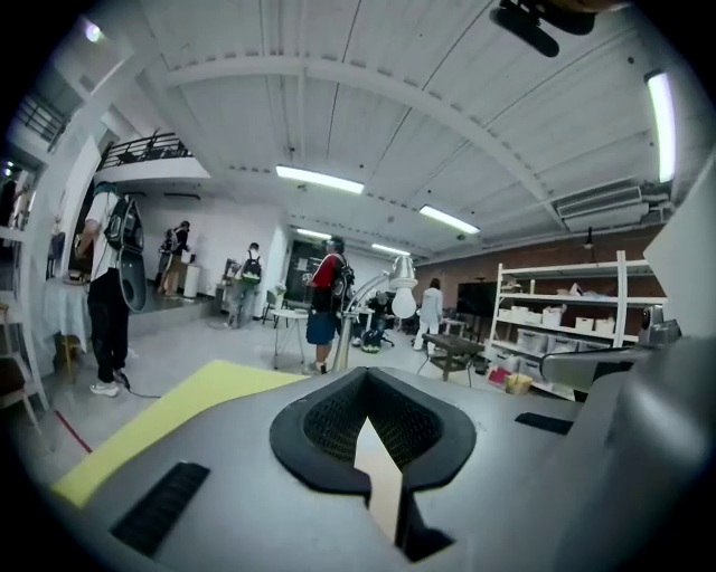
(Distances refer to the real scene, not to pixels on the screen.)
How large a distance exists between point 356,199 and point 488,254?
11.679 ft

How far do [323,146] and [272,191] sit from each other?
1972 millimetres

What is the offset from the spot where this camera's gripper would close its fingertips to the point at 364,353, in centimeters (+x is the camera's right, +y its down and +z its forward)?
(-2.1, 122.0, 286.5)

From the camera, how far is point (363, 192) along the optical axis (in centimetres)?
297.8

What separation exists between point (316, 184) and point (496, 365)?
4.541 m

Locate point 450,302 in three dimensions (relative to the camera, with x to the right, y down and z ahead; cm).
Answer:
(249.9, 52.6, 465.3)

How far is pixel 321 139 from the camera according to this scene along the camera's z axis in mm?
1777

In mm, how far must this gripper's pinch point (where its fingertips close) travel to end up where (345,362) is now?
377

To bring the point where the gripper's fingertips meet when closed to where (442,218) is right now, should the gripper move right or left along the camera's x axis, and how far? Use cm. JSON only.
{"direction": "right", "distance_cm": 130.2}

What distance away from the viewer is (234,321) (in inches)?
113.78

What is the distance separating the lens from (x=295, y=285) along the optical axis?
565.2 centimetres

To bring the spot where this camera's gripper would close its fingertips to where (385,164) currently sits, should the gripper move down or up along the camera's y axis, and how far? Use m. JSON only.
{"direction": "up", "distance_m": 1.796}

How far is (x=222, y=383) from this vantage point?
0.342 metres

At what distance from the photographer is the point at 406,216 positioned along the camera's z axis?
142.31 inches

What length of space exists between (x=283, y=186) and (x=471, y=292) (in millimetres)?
4794

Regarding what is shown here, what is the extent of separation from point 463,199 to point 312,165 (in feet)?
8.530

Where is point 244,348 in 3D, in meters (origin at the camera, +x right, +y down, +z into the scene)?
(-1.778, 0.945, 2.112)

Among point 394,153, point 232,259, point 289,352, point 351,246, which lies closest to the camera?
point 394,153

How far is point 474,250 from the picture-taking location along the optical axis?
4.178 meters

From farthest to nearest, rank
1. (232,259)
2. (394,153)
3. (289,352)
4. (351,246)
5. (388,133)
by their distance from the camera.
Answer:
(351,246)
(232,259)
(289,352)
(394,153)
(388,133)

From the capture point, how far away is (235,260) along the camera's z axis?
3.458 metres

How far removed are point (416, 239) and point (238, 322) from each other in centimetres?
508.7

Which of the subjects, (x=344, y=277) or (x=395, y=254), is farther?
(x=395, y=254)

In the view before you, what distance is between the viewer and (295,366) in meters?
1.949

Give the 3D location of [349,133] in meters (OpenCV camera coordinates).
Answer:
(-0.187, -1.849, 1.663)

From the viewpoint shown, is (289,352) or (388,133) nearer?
(388,133)

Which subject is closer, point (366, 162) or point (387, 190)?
point (366, 162)
